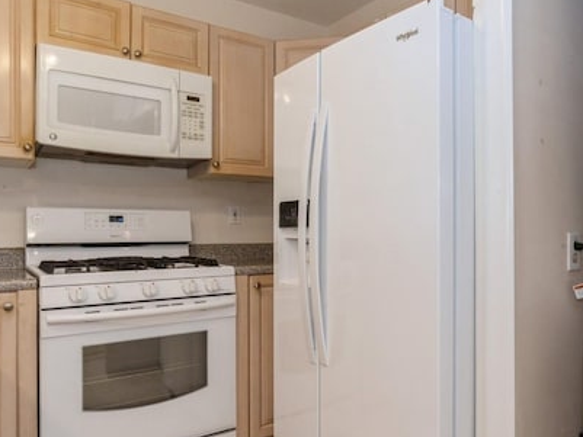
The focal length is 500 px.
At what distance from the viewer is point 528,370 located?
1.30 m

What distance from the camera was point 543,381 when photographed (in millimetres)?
1345

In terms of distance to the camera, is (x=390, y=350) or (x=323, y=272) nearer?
(x=390, y=350)

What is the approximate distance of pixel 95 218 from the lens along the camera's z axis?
2.47 meters

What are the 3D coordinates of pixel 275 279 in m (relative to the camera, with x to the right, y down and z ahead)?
(-0.06, 0.25, 1.98)

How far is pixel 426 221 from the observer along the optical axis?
133cm

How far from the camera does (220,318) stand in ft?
7.22

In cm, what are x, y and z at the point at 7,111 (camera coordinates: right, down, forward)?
(-112, -42, 209)

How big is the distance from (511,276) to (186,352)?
1.41 metres

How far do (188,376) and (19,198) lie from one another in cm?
115

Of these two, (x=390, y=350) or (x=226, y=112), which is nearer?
(x=390, y=350)

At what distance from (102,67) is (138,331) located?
3.72 ft

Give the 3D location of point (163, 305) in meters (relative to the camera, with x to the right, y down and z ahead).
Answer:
(-0.52, 0.36, 2.05)

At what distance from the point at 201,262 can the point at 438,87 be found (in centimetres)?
150

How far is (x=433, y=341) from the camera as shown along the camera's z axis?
1.29m

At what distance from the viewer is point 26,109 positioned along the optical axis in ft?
6.94

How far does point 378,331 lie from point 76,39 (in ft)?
5.86

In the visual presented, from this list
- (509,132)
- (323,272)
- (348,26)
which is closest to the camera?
(509,132)

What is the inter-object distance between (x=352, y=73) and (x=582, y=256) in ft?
3.05

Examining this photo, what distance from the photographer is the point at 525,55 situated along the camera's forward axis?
1.35m

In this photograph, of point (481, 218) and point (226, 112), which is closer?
point (481, 218)

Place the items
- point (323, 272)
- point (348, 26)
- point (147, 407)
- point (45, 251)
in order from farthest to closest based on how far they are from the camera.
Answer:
point (348, 26) → point (45, 251) → point (147, 407) → point (323, 272)

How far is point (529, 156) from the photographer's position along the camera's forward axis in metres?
1.34
